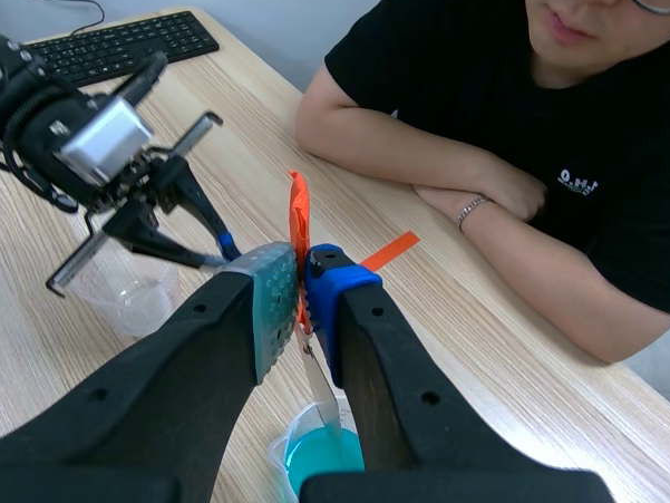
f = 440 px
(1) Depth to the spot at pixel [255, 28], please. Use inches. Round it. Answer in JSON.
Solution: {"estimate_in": 34}
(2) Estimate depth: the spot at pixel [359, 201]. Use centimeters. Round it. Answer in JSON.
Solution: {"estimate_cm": 59}
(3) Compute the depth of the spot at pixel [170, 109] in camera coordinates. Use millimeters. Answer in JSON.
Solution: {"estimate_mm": 662}
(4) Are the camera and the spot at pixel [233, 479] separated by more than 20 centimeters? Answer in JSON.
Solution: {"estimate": true}
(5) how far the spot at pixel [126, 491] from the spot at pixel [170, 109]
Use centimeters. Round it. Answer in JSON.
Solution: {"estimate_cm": 70}
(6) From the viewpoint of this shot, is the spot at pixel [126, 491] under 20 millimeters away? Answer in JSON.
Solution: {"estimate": false}
